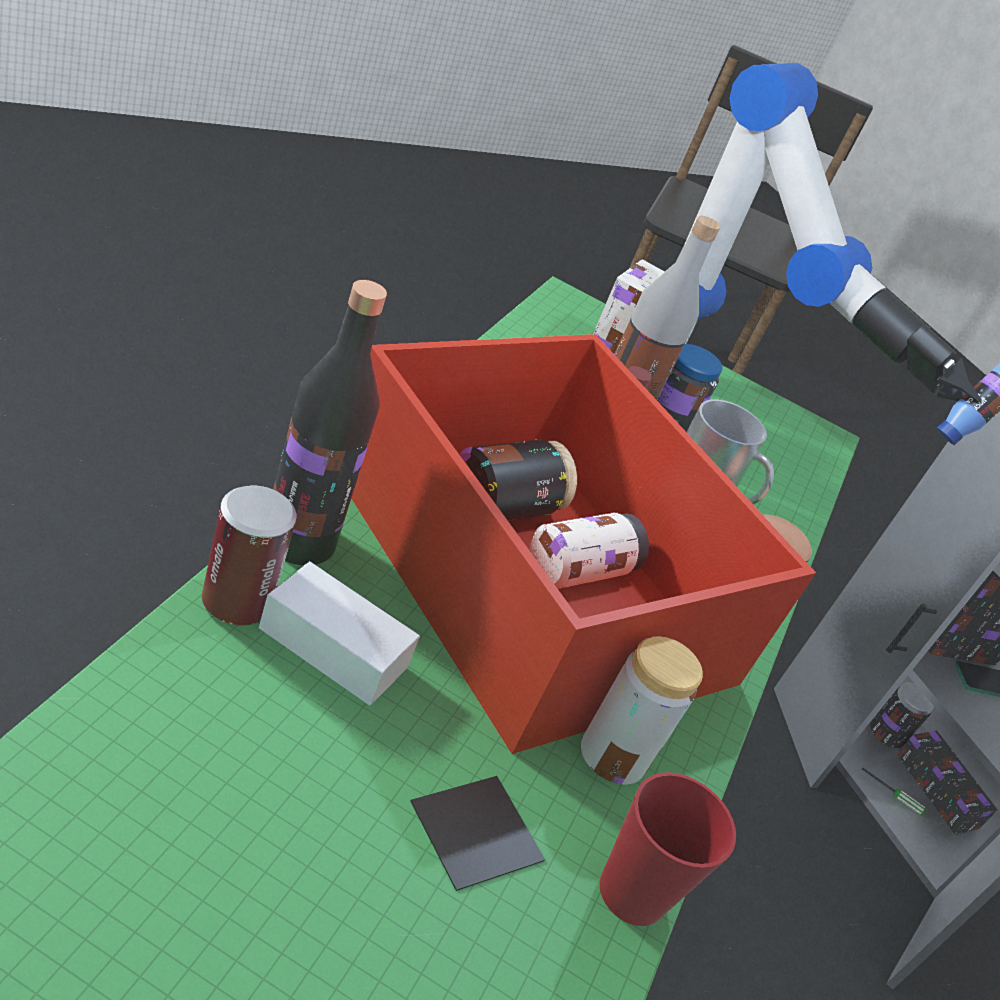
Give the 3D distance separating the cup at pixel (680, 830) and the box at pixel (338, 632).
13.5 inches.
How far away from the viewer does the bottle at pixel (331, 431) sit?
40.8 inches.
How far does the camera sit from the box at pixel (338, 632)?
40.3 inches.
